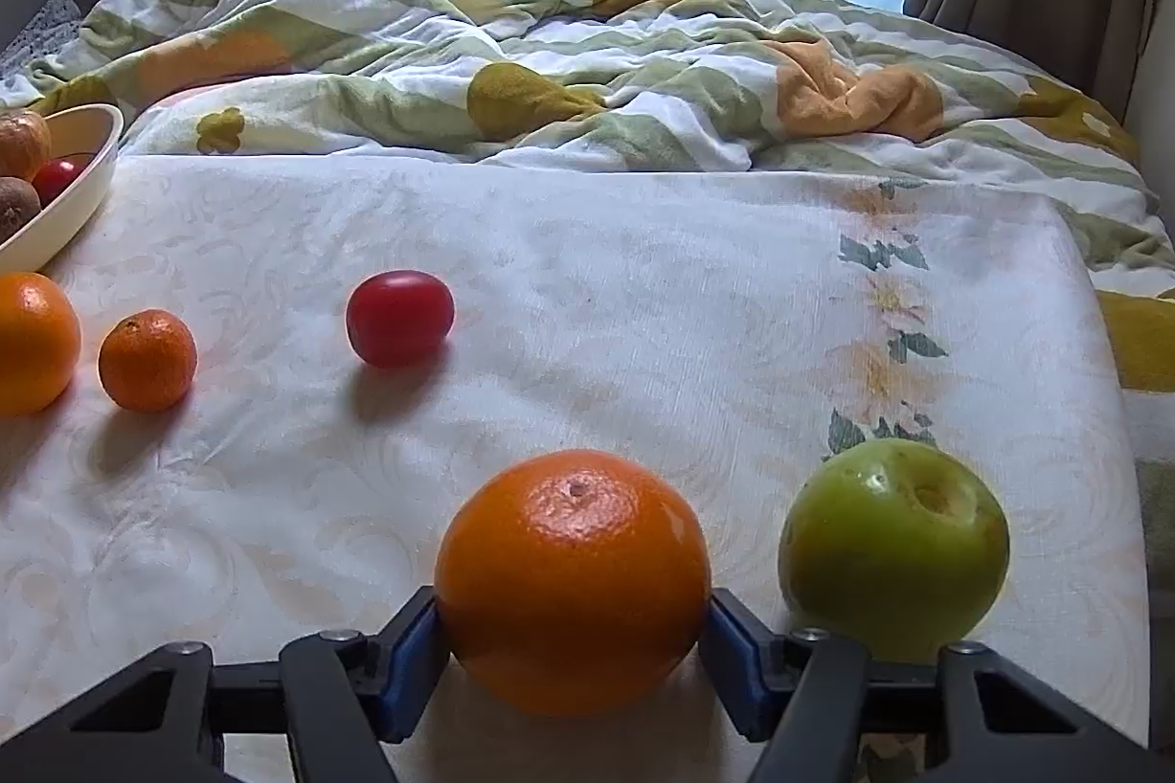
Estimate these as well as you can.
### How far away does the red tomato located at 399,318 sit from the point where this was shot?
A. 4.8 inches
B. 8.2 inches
B

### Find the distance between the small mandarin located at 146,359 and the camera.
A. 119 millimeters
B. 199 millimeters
B

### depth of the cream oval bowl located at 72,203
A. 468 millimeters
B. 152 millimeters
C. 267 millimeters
C

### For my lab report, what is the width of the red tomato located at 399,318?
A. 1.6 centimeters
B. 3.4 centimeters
B

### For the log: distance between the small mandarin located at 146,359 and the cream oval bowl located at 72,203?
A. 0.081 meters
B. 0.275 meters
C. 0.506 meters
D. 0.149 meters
D

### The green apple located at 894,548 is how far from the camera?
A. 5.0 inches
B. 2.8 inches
A

